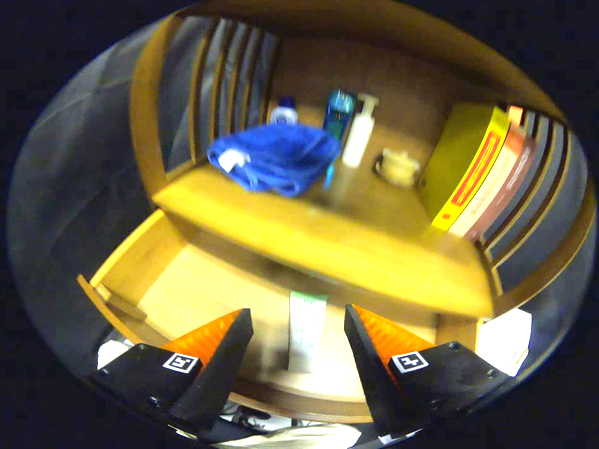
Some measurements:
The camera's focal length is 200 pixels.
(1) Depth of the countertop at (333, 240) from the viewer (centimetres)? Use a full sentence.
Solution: The countertop at (333, 240) lies at roughly 23.6 centimetres from the camera.
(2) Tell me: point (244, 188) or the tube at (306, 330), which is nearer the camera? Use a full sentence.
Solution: Of point (244, 188) and the tube at (306, 330), nearest the camera position is the tube at (306, 330).
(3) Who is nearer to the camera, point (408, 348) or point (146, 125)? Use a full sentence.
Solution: Between point (408, 348) and point (146, 125), the one that comes first in depth is point (408, 348).
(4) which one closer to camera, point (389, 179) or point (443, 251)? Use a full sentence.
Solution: Weighing point (389, 179) against point (443, 251) for camera distance, the nearer is point (443, 251).
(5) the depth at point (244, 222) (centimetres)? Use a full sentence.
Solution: The estimated depth of point (244, 222) from the camera is 23.9 centimetres.
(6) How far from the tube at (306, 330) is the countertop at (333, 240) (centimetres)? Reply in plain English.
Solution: Straight-line distance, the countertop at (333, 240) to the tube at (306, 330): 13.5 centimetres.
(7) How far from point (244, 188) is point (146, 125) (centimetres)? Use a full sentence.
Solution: In the real scene, point (146, 125) and point (244, 188) are separated by 18.4 centimetres, point to point.
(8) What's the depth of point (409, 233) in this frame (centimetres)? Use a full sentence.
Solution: In this image, the depth of point (409, 233) is roughly 26.8 centimetres.
